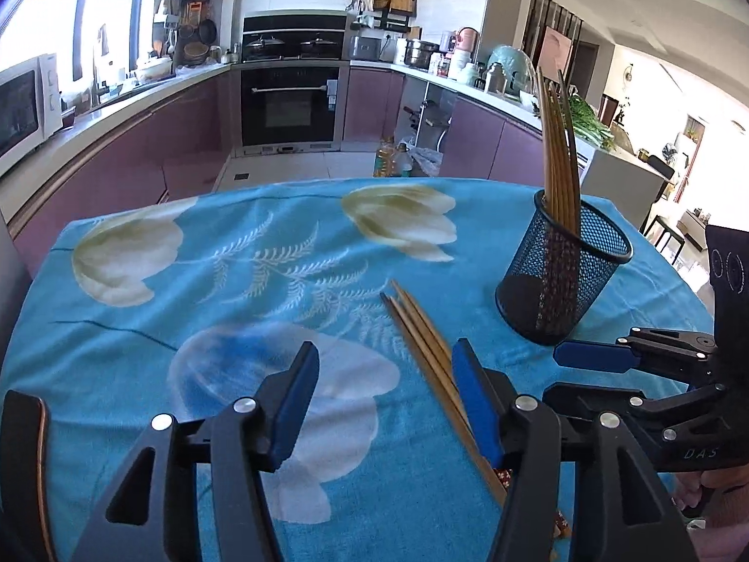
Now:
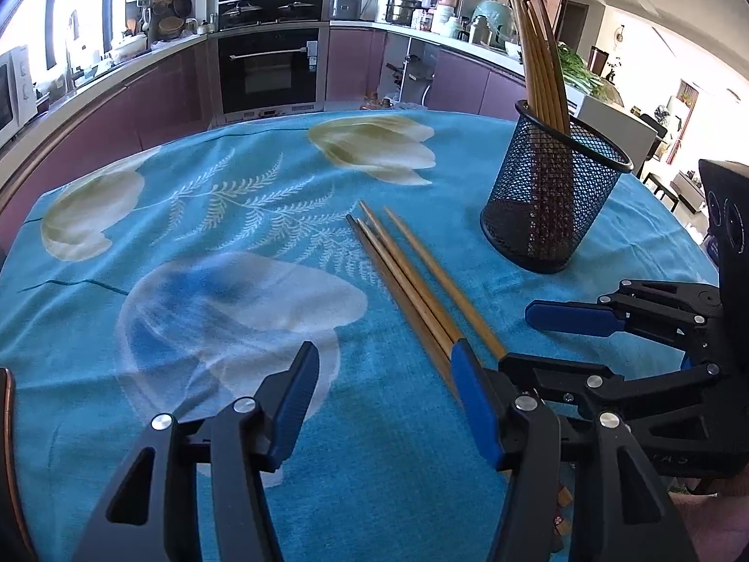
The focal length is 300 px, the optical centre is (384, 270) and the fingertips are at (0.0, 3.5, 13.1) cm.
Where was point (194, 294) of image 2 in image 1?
[246, 358]
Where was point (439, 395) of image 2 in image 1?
[456, 450]
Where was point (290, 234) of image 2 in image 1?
[330, 308]
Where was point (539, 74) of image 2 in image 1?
[557, 167]
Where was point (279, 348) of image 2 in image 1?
[326, 412]
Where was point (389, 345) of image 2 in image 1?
[417, 411]
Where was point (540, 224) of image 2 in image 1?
[548, 303]
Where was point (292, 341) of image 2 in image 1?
[338, 407]
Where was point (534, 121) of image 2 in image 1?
[549, 219]
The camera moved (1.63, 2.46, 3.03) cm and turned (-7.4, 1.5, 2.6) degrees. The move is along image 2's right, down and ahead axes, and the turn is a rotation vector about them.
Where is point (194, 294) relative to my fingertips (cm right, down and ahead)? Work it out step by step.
Match in image 1: (246, 358)
Lens distortion: too large to triangulate
Depth by eye: about 14.4 cm
Right of the camera: about -10.7 cm
Down from the camera: about 1.3 cm
Offset = (right, down, depth) - fingertips = (-10.7, 1.3, 14.4) - (0.0, 3.5, 13.1) = (-10.7, -2.2, 1.3) cm
If I closed now, would that point be between the fingertips? no
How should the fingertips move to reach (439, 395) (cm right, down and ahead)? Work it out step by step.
Match in image 1: (456, 450)
Lens distortion: too large to triangulate
Depth by eye: about 12.9 cm
Right of the camera: about 2.5 cm
Down from the camera: about 5.8 cm
Offset = (right, down, depth) - fingertips = (2.5, 5.8, 12.9) - (0.0, 3.5, 13.1) = (2.5, 2.3, -0.2) cm
If I closed now, would that point be between the fingertips? no
